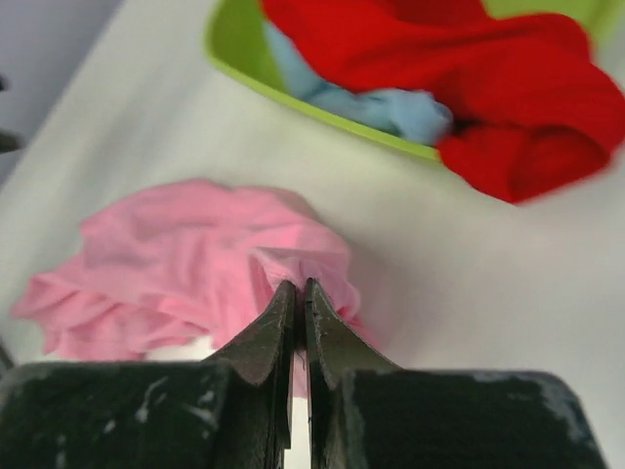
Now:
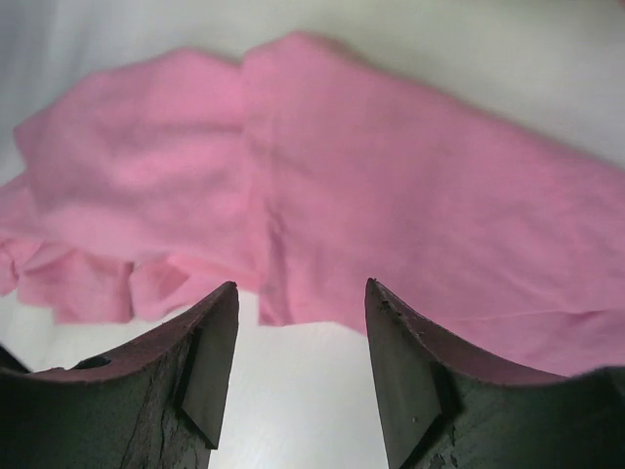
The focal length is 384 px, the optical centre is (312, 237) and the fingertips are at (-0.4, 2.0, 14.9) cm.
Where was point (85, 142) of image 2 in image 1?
[129, 230]
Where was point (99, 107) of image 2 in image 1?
[138, 208]
